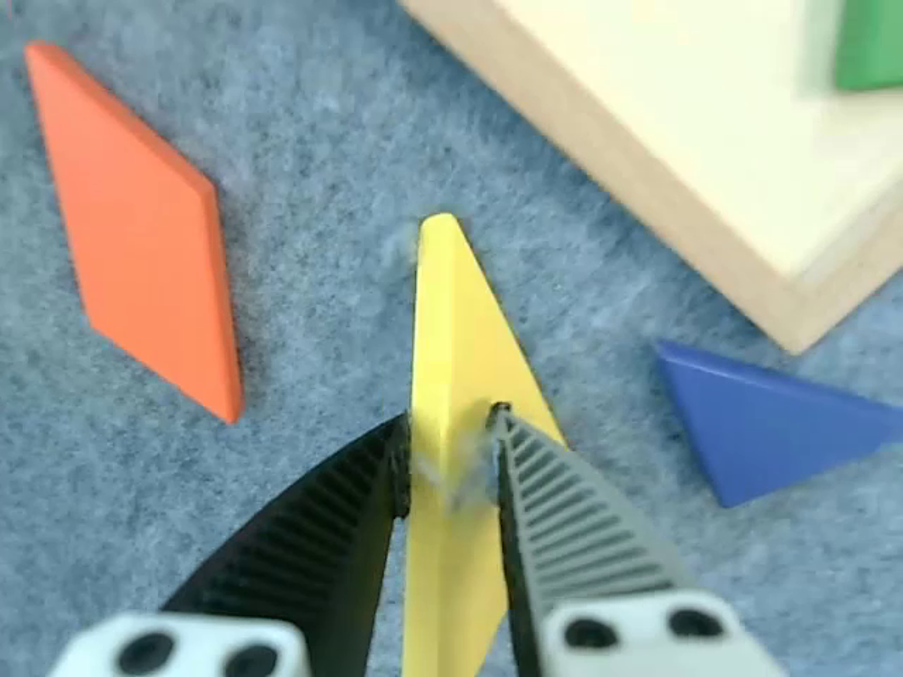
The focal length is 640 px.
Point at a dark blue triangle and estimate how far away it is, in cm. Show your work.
Location: (769, 425)
Endpoints: (748, 500), (784, 374)
Size in the image = sqrt((784 - 748)^2 + (500 - 374)^2) = 131 px
Actual size ≈ 3.1 cm
Depth = focal length * actual size / size in the image = 640 * 3.1 / 131 = 15.1 cm
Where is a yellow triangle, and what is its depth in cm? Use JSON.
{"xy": [452, 325], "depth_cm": 12.1}
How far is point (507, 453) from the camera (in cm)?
11.1
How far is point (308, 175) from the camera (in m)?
0.120
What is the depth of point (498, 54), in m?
0.107
